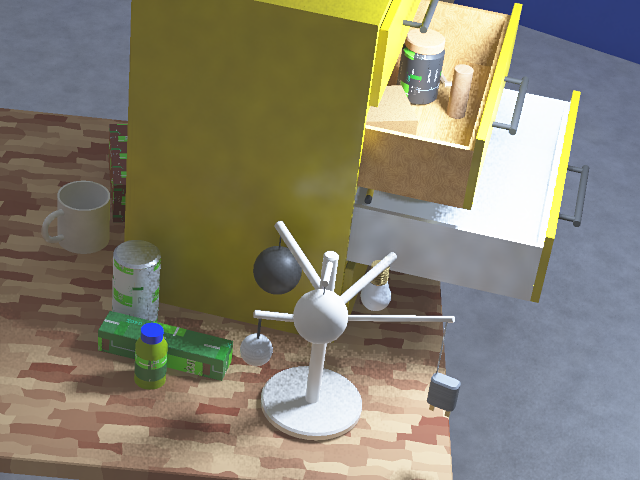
Edge to edge, how wide is the can at column 136, row 279? (Unit: feet)
Answer: 0.2 feet
Tell me the width of the ball at column 320, row 316 in the real world.
[a] 0.1 feet [b] 0.2 feet [c] 0.7 feet [d] 0.4 feet
Answer: b
What is the longest dimension of the can at column 136, row 279?
[a] 0.7 feet [b] 0.4 feet [c] 0.2 feet
Answer: b
Which is the more faraway one, the ball at column 320, row 316 or the can at column 136, row 279?
[a] the can [b] the ball
Answer: a
